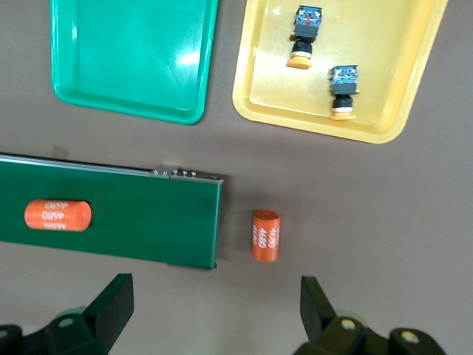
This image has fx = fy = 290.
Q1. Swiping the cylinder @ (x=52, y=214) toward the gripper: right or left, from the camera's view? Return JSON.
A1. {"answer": "right"}

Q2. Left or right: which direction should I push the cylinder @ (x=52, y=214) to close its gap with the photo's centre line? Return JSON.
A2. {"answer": "right"}

